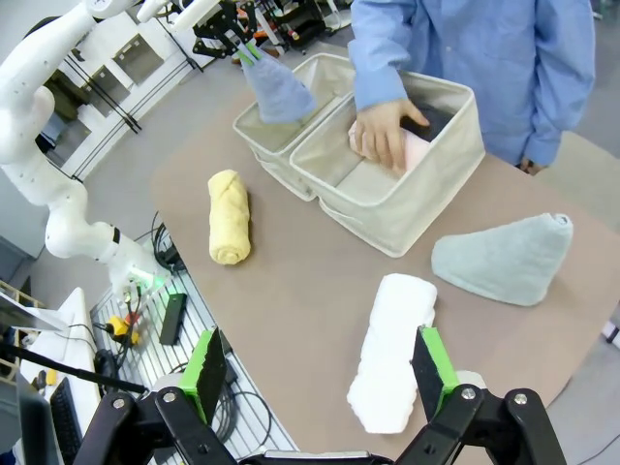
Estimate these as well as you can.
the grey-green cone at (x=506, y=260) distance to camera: 14.9 inches
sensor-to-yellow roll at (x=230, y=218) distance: 27.5 inches
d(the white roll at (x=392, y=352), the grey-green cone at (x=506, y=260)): 7.3 inches
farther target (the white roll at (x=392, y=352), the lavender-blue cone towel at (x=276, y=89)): the lavender-blue cone towel
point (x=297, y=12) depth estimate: 107.6 inches
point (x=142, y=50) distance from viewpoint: 142.0 inches
